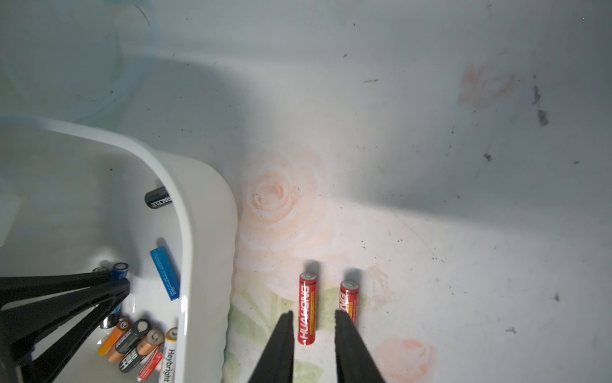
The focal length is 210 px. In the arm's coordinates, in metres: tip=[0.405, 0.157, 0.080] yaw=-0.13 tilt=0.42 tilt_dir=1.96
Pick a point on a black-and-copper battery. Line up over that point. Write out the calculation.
Black-and-copper battery: pixel (154, 338)
Where the gripper would land: (327, 259)
Gap right in the image ≈ -0.157 m
Gap up in the image ≈ -0.081 m
Image right, in the arm's axes = (cos(yaw), sin(yaw)) = (cos(-0.13), sin(-0.13)) = (0.992, -0.130)
Image up, in the arm's axes = (-sin(yaw), cos(yaw)) = (0.130, 0.992)
Move = gap right * image right + gap up * image up = -0.157 * (0.992, -0.130) + (-0.081) * (0.130, 0.992) = (-0.166, -0.060) m
New position = tip + move = (0.405, 0.157) + (-0.166, -0.060) = (0.239, 0.097) m
Length of the move = sqrt((-0.166)^2 + (-0.060)^2) = 0.177 m
Lined up to begin with (within 0.02 m)? 0.177 >= 0.02, so no
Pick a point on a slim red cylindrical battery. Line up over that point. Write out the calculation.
Slim red cylindrical battery: pixel (307, 277)
Where the gripper would land: (327, 259)
Gap right in the image ≈ -0.014 m
Gap up in the image ≈ -0.012 m
Image right, in the arm's axes = (cos(yaw), sin(yaw)) = (cos(-0.13), sin(-0.13)) = (0.992, -0.130)
Image up, in the arm's axes = (-sin(yaw), cos(yaw)) = (0.130, 0.992)
Move = gap right * image right + gap up * image up = -0.014 * (0.992, -0.130) + (-0.012) * (0.130, 0.992) = (-0.015, -0.010) m
New position = tip + move = (0.405, 0.157) + (-0.015, -0.010) = (0.390, 0.147) m
Length of the move = sqrt((-0.015)^2 + (-0.010)^2) = 0.018 m
Lined up to begin with (within 0.02 m)? 0.018 < 0.02, so yes
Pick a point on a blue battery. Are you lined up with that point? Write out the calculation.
Blue battery: pixel (160, 257)
Where the gripper would land: (327, 259)
Gap right in the image ≈ -0.141 m
Gap up in the image ≈ -0.007 m
Image right, in the arm's axes = (cos(yaw), sin(yaw)) = (cos(-0.13), sin(-0.13)) = (0.992, -0.130)
Image up, in the arm's axes = (-sin(yaw), cos(yaw)) = (0.130, 0.992)
Move = gap right * image right + gap up * image up = -0.141 * (0.992, -0.130) + (-0.007) * (0.130, 0.992) = (-0.141, 0.011) m
New position = tip + move = (0.405, 0.157) + (-0.141, 0.011) = (0.264, 0.168) m
Length of the move = sqrt((-0.141)^2 + 0.011^2) = 0.141 m
Lined up (within 0.02 m)? 0.141 >= 0.02, so no
